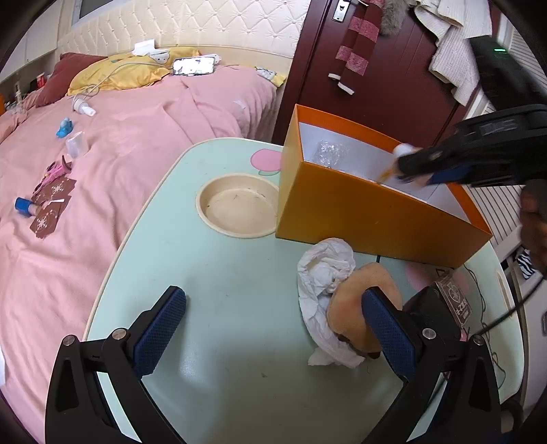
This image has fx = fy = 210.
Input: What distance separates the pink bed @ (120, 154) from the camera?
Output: 26.2 cm
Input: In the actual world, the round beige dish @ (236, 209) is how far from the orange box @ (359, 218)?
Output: 10.7 cm
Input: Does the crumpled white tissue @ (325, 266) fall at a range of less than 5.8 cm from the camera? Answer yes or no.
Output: no
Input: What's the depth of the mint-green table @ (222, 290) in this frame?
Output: 12.3 cm
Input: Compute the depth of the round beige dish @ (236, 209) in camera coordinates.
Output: 18.8 cm
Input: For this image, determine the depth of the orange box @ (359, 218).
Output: 13.4 cm
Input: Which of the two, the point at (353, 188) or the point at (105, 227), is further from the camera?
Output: the point at (105, 227)
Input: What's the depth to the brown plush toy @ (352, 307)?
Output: 10.4 cm
